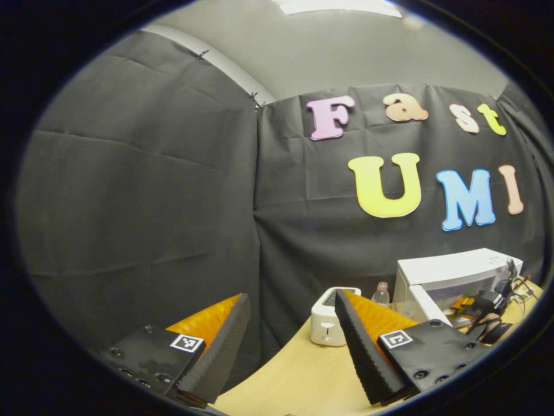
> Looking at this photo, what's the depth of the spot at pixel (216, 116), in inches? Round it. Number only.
32
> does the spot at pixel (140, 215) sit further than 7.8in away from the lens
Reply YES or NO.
YES
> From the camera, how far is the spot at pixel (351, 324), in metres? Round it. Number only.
0.09
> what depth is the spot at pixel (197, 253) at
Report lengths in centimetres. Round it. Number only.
62
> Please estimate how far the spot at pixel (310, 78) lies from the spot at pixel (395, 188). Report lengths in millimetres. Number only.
2255
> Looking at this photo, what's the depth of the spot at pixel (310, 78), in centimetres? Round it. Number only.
190
